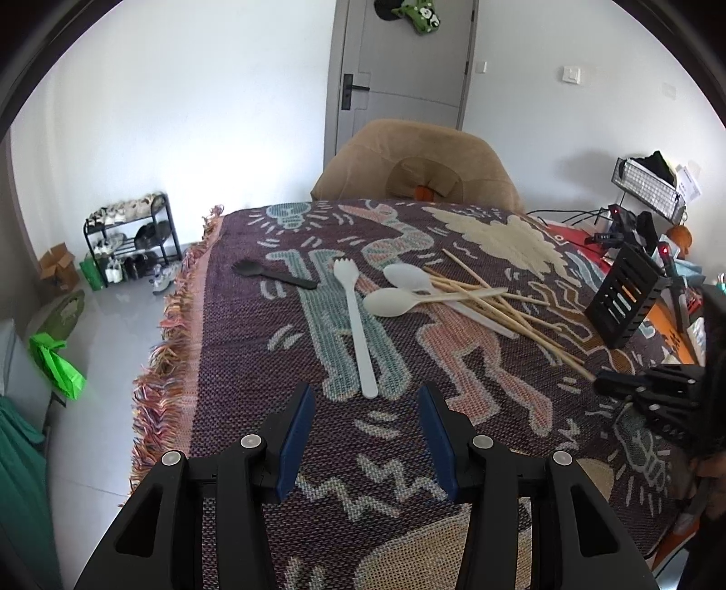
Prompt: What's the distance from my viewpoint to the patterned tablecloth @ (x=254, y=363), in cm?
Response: Roughly 21.1 cm

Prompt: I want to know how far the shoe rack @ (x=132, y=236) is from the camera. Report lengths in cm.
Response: Roughly 127.2 cm

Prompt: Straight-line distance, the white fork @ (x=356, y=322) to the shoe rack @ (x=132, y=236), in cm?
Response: Roughly 187.2 cm

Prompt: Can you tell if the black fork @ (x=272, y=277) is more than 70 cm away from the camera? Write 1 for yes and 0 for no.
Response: 0

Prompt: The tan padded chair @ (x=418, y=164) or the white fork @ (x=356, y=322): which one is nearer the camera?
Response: The white fork

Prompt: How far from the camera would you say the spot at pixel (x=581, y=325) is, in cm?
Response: Roughly 28.9 cm

